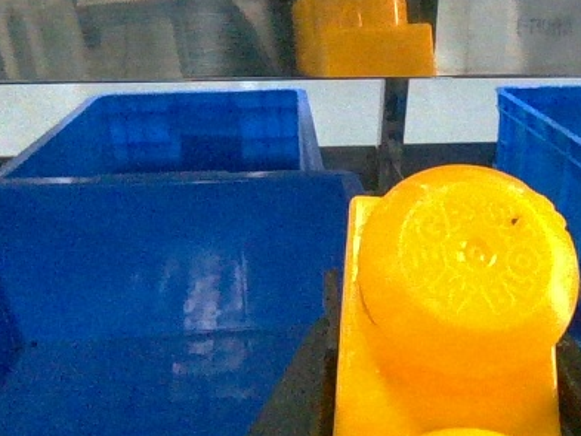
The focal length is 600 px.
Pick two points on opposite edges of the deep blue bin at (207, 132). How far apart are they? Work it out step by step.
True size ≈ 32.6 cm
Opposite edges: (43, 137), (314, 129)
Size in pixels = √((314 - 43)² + (137 - 129)²) = 271 px
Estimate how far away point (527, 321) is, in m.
0.07
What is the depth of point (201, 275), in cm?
57.6
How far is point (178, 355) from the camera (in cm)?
56.8
